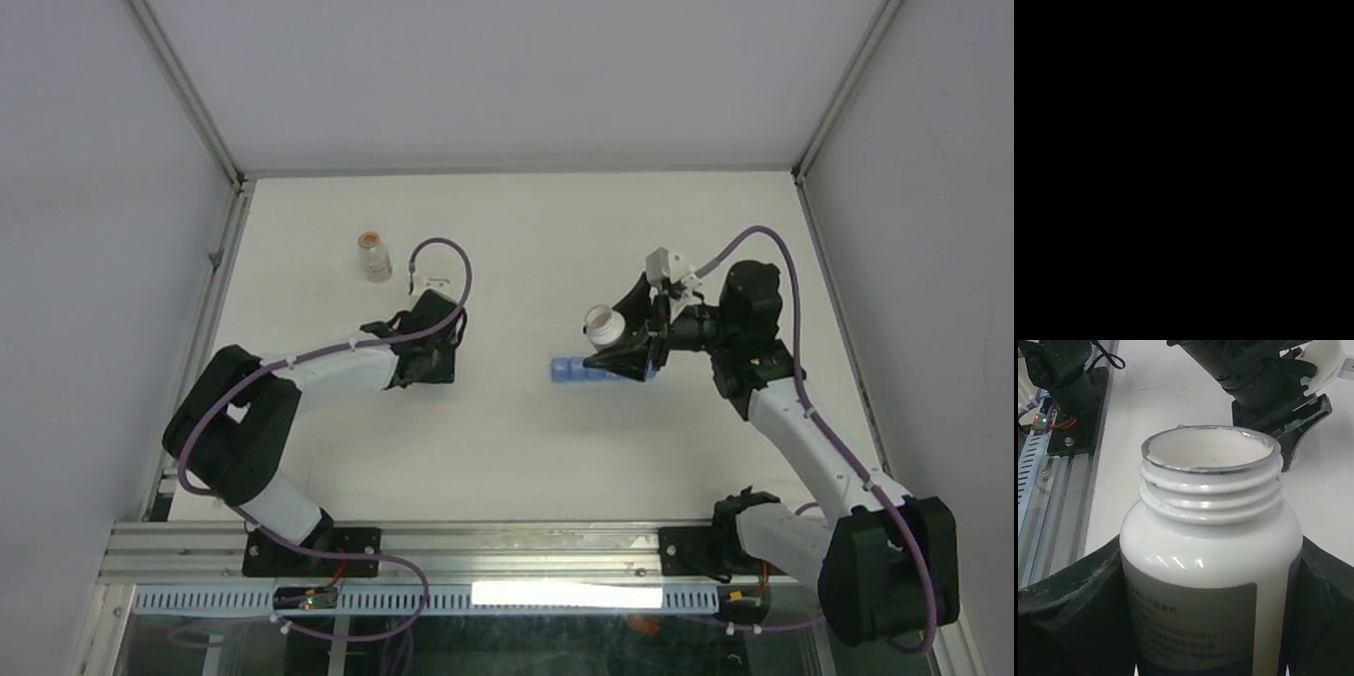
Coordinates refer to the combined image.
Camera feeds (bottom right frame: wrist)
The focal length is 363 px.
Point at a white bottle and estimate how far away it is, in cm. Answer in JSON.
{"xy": [1210, 556], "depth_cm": 8.3}
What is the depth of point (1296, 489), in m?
0.430
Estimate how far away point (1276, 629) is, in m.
0.097
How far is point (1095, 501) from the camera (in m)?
0.457
